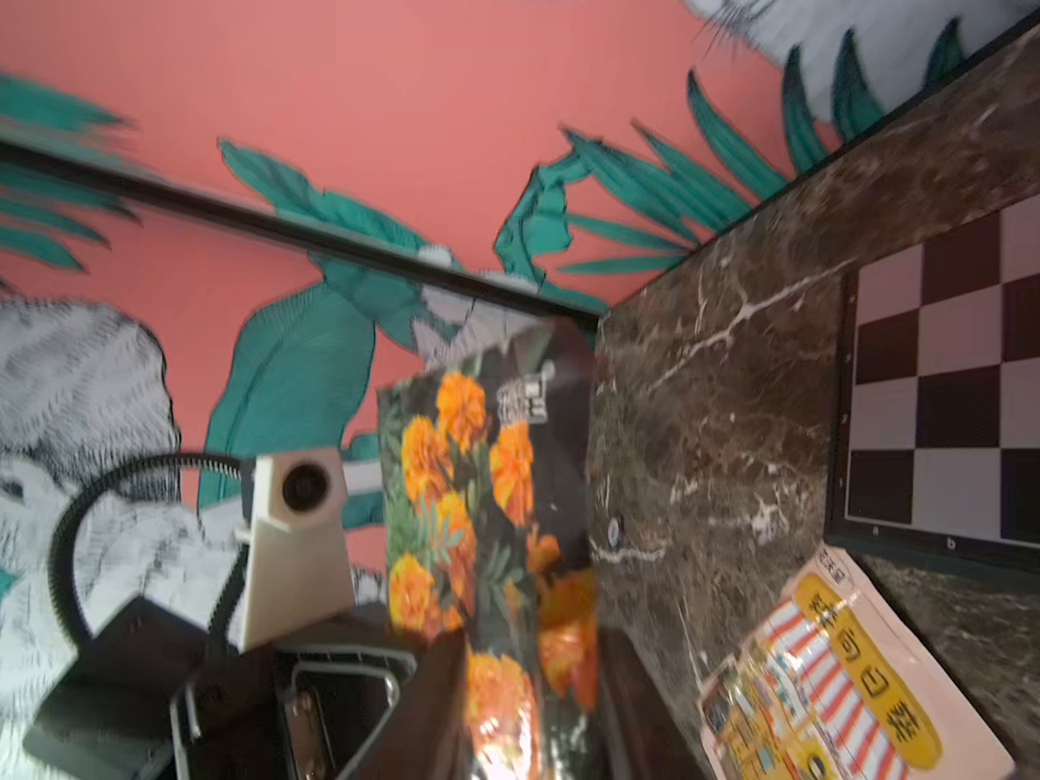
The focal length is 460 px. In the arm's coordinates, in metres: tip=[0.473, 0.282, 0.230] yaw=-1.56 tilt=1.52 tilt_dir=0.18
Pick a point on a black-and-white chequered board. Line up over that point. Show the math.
Black-and-white chequered board: pixel (1014, 400)
Where the gripper would land: right of the picture
Gap right in the picture ≈ 0.047 m (as if seen from straight overhead; perspective puts the point's pixel left of the landing spot)
Gap up in the picture ≈ 0.091 m
Picture right, in the arm's axes = (cos(yaw), sin(yaw)) = (cos(-1.56), sin(-1.56)) = (0.011, -1.000)
Picture up, in the arm's axes = (-sin(yaw), cos(yaw)) = (1.000, 0.011)
Move = gap right × picture right + gap up × picture up = 0.047 × (0.011, -1.000) + 0.091 × (1.000, 0.011) = (0.092, -0.046) m
New position = tip + move = (0.473, 0.282) + (0.092, -0.046) = (0.565, 0.236) m
Length of the move = √(0.092² + (-0.046)²) = 0.103 m
Lined up already (within 0.02 m)? 0.103 ≥ 0.02, so no
